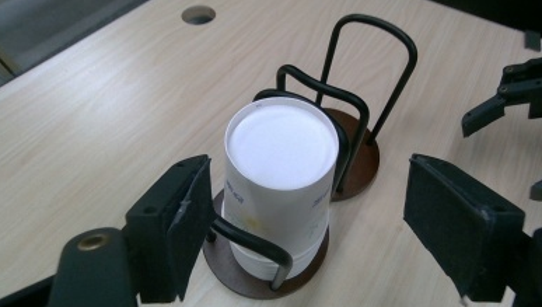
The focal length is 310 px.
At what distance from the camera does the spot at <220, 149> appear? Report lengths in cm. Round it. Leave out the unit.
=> 31
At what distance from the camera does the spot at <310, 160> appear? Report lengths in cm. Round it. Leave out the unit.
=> 14
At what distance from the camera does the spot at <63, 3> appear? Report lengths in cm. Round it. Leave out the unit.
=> 145
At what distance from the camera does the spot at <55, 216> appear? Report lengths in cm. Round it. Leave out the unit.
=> 27
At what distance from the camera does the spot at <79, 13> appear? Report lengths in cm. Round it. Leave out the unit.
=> 147
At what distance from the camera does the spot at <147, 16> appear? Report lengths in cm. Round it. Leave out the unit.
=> 44
